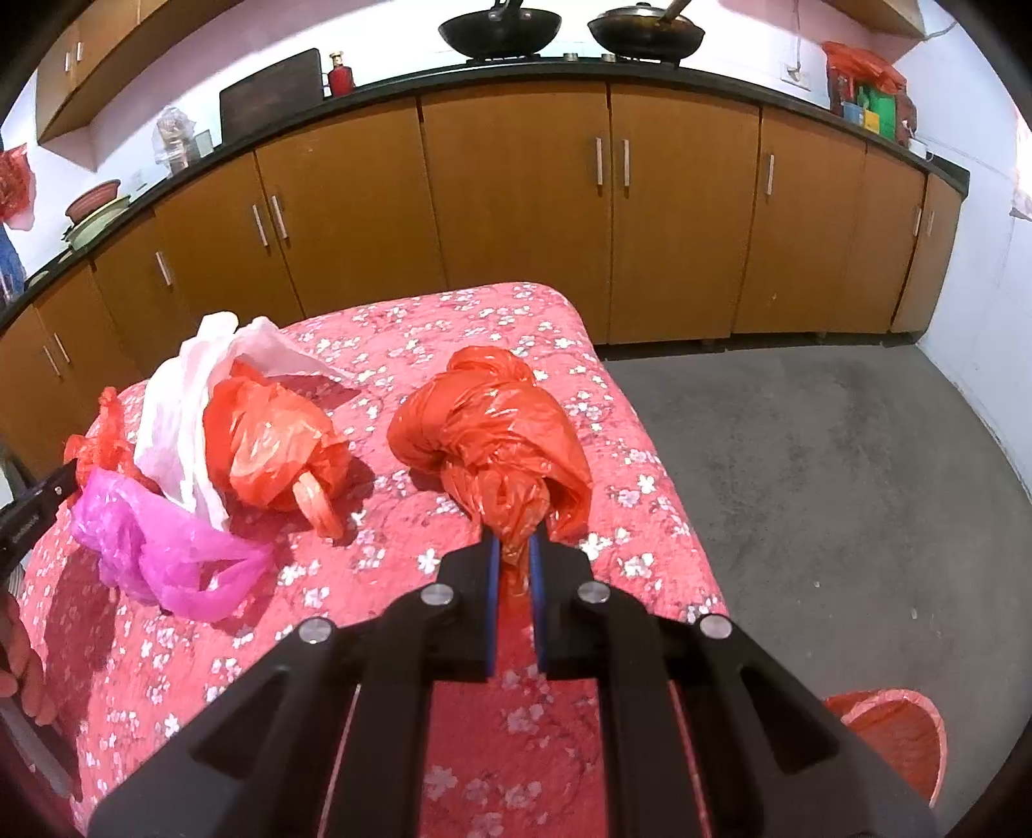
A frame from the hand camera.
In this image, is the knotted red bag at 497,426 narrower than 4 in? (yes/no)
yes
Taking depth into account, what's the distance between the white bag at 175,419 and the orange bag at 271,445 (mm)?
Looks like 55 mm.
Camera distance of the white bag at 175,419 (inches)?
Approximately 5.0 in.
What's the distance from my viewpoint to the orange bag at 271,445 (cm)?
About 13.6 cm from the camera.
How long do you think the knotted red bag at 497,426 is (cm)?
Roughly 7.7 cm.
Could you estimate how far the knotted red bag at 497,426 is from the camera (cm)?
Around 12.8 cm.
